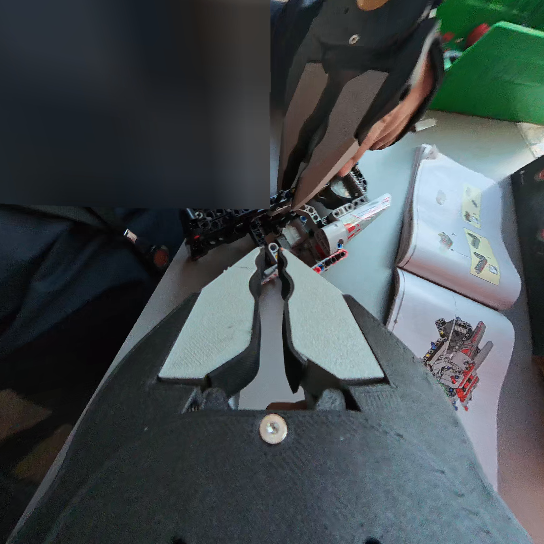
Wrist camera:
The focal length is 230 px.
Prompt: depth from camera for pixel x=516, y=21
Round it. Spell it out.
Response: Forty centimetres.

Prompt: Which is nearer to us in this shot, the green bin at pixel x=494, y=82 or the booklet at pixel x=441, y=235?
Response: The booklet.

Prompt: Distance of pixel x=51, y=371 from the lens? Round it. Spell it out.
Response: Twenty-five centimetres.

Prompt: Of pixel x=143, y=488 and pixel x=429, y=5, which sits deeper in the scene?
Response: Pixel x=429, y=5.

